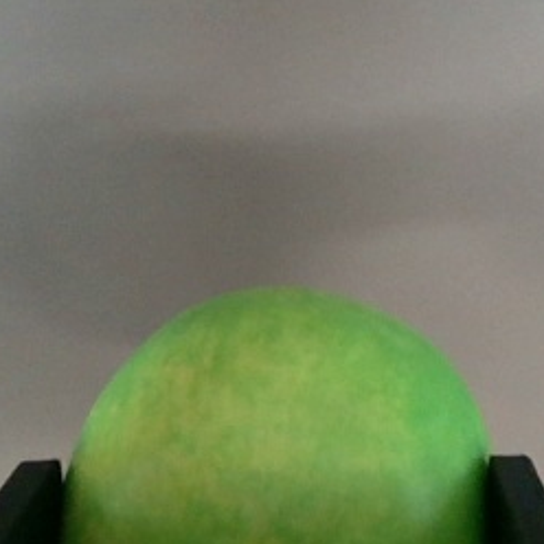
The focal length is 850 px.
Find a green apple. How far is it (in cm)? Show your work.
Location: (279, 466)
Endpoints: (66, 492), (483, 492)
Size in pixels = 483 − 66 = 417 px
Real size ≈ 7.2 cm
Depth = focal length × real size / size in pixels = 850 × 7.2 / 417 = 14.7 cm
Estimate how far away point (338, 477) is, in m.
0.13
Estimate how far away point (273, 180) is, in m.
0.28
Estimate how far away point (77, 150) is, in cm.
27.9
